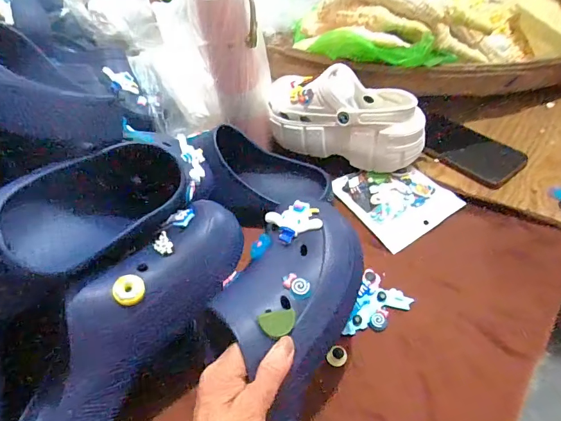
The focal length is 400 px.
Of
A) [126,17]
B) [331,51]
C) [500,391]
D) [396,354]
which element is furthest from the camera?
[126,17]

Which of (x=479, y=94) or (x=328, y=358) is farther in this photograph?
(x=479, y=94)

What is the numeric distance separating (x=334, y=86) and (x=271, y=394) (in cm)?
39.1

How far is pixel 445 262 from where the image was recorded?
47.0 centimetres

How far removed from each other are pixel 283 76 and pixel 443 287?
38.9 centimetres

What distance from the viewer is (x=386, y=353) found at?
0.41 meters

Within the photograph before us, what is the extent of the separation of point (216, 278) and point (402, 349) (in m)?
0.21

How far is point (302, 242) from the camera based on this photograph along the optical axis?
35.4 cm

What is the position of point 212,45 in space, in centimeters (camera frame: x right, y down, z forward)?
(-8.7, -20.9, 50.7)

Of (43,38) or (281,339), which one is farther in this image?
(43,38)

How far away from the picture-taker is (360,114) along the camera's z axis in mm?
514

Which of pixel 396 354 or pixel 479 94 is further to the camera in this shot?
pixel 479 94

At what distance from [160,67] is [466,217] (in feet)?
1.64

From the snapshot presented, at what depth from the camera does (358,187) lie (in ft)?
1.79

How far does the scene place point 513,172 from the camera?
0.52m

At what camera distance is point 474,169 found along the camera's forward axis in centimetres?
54.1

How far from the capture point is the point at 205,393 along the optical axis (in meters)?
0.28

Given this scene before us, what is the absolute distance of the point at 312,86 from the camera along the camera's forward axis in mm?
544

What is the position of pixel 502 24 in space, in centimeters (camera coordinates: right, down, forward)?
(37.6, -31.6, 67.8)

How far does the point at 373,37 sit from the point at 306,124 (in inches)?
5.62

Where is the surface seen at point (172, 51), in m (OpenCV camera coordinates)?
(-0.162, -0.239, 0.601)

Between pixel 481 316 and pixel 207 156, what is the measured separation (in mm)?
364

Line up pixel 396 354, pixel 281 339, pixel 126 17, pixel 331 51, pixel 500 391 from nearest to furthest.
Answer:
pixel 281 339 → pixel 500 391 → pixel 396 354 → pixel 331 51 → pixel 126 17
